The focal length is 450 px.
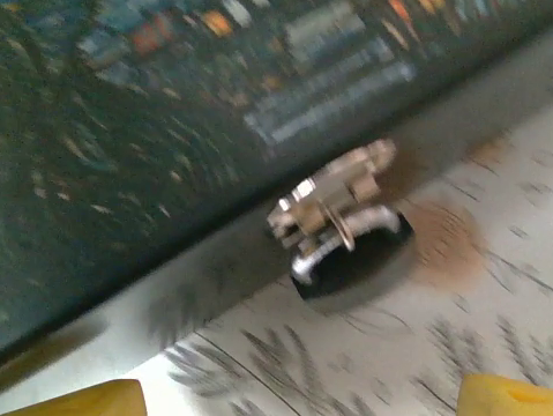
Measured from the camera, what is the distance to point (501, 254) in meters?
0.139

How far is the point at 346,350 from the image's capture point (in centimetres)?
13.6

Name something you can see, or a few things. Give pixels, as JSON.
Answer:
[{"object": "padlock", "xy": [335, 214]}]

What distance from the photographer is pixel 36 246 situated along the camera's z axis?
6.3cm

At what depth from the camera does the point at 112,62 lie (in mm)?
69

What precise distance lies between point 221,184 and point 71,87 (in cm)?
2.7

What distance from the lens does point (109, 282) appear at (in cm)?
6.3

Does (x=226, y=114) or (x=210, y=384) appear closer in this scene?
(x=226, y=114)

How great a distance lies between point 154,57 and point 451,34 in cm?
4.5

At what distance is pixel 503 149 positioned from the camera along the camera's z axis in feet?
0.487

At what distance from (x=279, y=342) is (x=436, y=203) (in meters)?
0.068

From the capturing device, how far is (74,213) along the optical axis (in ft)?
0.209

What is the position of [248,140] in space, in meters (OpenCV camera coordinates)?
(-0.004, -0.010, 0.065)

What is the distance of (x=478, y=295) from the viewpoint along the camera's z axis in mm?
137

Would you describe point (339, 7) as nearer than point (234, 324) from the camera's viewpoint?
Yes

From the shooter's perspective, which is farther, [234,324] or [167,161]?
[234,324]

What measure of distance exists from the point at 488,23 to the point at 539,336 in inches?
4.09

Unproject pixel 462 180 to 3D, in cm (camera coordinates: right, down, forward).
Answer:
(6.2, -0.9, 14.7)
